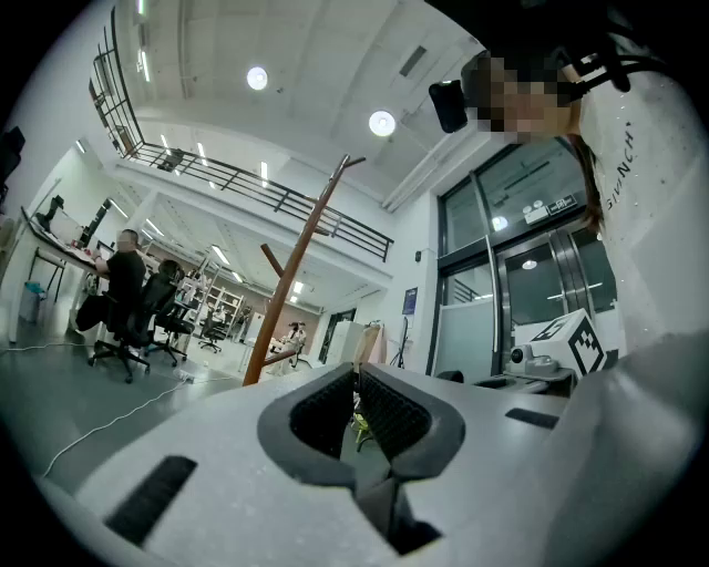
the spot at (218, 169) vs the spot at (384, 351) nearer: spot at (384, 351)
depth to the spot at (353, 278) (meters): 3.62
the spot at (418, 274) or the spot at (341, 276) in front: spot at (418, 274)
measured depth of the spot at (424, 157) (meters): 3.00
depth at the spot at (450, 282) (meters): 2.56
